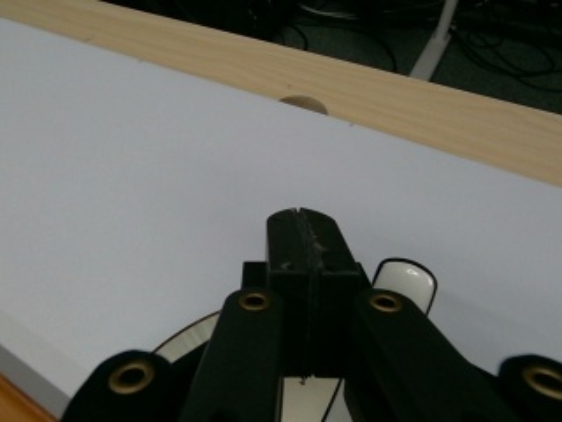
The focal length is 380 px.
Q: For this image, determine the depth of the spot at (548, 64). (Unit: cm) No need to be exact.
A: 139 cm.
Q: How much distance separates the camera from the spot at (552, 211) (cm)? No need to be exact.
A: Maybe 23 cm.
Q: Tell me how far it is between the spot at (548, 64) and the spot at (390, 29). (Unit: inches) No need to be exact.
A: They're about 22 in apart.
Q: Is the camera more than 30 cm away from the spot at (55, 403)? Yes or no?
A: no
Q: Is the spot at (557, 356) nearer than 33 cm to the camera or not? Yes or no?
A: yes
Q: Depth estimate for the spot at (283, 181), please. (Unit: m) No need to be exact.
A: Around 0.25 m.
